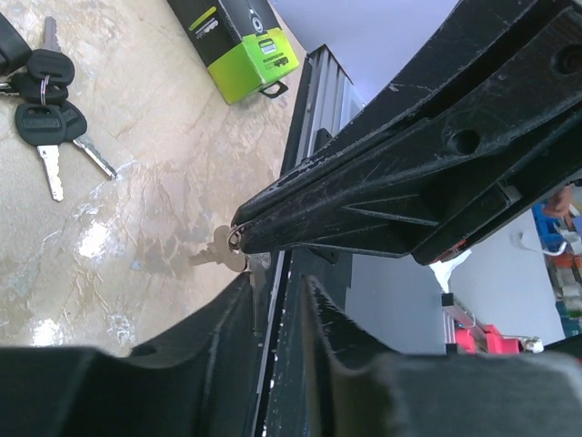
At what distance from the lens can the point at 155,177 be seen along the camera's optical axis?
29.3cm

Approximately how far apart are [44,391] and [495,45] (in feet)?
0.44

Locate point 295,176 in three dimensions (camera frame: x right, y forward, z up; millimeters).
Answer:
(-1, 122, 16)

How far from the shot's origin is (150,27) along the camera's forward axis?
1.071 ft

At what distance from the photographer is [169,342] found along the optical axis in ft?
0.25

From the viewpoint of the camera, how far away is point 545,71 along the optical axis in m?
0.10

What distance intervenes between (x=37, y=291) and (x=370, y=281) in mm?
429

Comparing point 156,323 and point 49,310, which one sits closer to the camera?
point 49,310

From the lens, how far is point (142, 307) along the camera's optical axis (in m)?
0.26

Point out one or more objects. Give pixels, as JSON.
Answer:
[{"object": "small silver key", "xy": [218, 253]}]

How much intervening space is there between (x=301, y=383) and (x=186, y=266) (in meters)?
0.18

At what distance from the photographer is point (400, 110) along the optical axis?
12.0 cm

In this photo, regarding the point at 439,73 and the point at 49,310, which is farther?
the point at 49,310

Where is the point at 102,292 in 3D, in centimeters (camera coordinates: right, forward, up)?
(-13.2, 23.8, -4.8)

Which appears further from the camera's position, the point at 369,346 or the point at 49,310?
the point at 49,310

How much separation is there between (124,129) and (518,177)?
272 millimetres

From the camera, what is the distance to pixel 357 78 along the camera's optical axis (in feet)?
2.23

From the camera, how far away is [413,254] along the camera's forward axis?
0.530 feet
